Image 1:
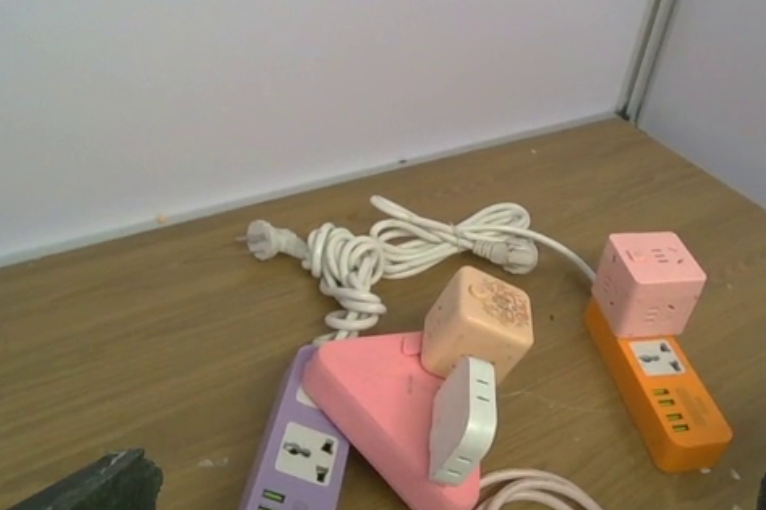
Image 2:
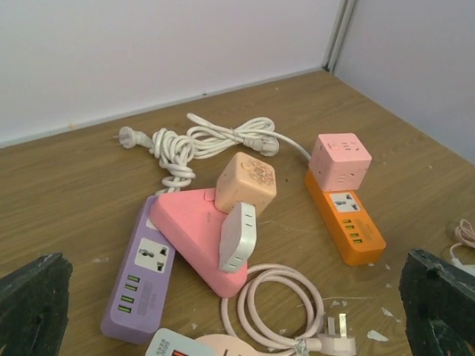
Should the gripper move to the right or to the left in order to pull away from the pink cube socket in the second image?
left
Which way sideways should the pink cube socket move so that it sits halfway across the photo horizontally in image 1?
left
